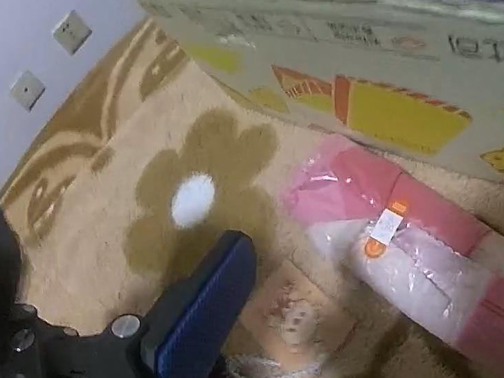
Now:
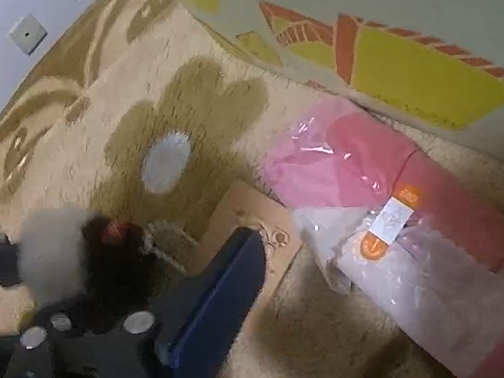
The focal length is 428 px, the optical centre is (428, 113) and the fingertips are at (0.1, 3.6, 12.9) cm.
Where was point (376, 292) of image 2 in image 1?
[379, 283]
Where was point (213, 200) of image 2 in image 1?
[239, 226]
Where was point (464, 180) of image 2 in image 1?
[442, 192]
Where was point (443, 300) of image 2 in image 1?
[430, 283]
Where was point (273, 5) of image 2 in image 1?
[283, 68]
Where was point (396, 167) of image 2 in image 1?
[387, 187]
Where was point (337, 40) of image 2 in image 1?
[335, 93]
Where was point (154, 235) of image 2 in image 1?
[187, 259]
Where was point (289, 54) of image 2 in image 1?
[295, 103]
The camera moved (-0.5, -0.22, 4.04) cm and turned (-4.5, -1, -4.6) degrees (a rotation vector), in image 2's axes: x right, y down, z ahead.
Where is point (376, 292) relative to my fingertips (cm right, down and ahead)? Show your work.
Same point in image 1: (379, 283)
Lens distortion: large, but it has little effect on this depth
Without the rotation = (379, 283) rotated by (4.5, 1, 4.6) degrees = (376, 241)
Parallax in y = 241 - 292 = -51 px
Pixels from centre = 241 - 113 = 128 px
Depth = (focal length * move down - pixels from centre * move ahead) / parallax = (428 * (-0.22) - 128 * 4.04) / (-51) = (-94.16 - 517.12) / (-51) = -611.28 / (-51) = 12.0 cm
Right of the camera ≈ -1.6 cm
Down from the camera ≈ 5.4 cm
From the fingertips = (right, down, depth) - fingertips = (-1.6, 5.4, 12.0) - (0.1, 3.6, 12.9) = (-1.7, 1.8, -0.9) cm
Between the fingers? maybe
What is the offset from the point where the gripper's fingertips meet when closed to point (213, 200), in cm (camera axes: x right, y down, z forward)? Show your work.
Same point in image 1: (239, 226)
Lens distortion: large, but it has little effect on this depth
Without the rotation = (239, 226) rotated by (4.5, 1, 4.6) degrees = (244, 175)
Parallax in x = 244 - 213 = 31 px
Pixels from centre = 244 - 428 = -184 px
Depth = (focal length * move right - pixels from centre * move ahead) / parallax = (428 * (-0.5) - (-184) * 4.04) / 31 = (-214 - (-743.36)) / 31 = 529.36 / 31 = 17.1 cm
Right of the camera ≈ -9.6 cm
Down from the camera ≈ 3.9 cm
From the fingertips = (right, down, depth) - fingertips = (-9.6, 3.9, 17.1) - (0.1, 3.6, 12.9) = (-9.7, 0.3, 4.2) cm
Between the fingers? no
